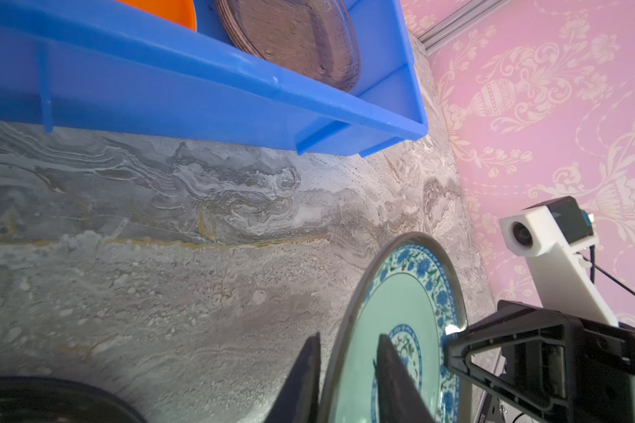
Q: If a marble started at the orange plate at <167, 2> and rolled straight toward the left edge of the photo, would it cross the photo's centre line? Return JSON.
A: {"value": "no"}
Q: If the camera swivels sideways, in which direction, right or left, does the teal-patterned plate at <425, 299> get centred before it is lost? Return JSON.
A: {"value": "right"}
